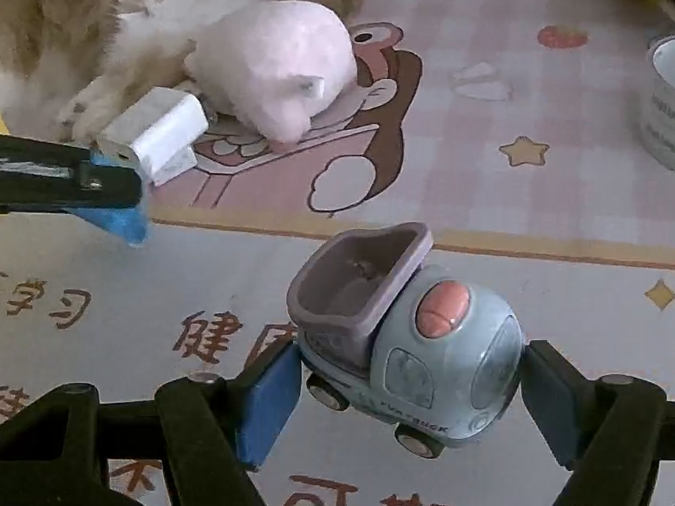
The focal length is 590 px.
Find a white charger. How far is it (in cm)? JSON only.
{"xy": [155, 134], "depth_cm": 30.0}
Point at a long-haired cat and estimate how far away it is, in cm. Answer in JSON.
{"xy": [90, 13], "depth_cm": 40.2}
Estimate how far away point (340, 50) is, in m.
0.32
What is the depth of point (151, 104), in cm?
31.7
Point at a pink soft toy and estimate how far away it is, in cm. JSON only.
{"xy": [274, 63], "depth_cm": 30.1}
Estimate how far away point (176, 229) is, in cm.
29.9
